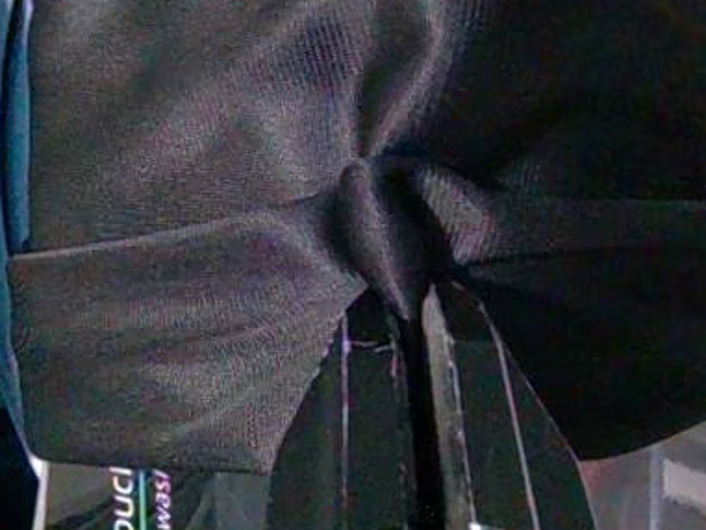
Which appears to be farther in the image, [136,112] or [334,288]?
[136,112]

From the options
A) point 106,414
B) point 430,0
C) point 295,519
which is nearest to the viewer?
point 295,519

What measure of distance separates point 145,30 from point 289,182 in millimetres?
55

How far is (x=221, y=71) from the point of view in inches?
5.27

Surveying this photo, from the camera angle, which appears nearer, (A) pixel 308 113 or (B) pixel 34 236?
(A) pixel 308 113

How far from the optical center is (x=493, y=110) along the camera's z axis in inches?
4.57

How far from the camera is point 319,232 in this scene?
113mm

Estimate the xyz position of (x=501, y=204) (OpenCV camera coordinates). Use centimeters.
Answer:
(2.2, -0.9, 11.1)

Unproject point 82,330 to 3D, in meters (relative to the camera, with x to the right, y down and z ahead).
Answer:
(-0.053, 0.013, 0.145)

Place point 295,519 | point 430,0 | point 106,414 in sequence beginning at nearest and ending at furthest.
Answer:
point 295,519 → point 430,0 → point 106,414

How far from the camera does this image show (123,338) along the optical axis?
0.141m

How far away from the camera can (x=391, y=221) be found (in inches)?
4.12

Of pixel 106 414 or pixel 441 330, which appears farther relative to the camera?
pixel 106 414

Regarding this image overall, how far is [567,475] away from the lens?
7.6cm

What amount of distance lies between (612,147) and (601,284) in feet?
0.083

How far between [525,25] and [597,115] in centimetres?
2.2

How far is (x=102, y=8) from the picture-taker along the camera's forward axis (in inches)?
6.19

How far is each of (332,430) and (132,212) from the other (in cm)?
8.4

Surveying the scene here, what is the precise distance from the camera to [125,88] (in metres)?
0.155

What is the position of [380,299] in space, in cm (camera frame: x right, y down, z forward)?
(0.4, 0.4, 10.1)

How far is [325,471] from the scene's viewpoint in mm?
74

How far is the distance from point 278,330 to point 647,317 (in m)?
0.062

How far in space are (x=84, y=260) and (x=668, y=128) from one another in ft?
0.364
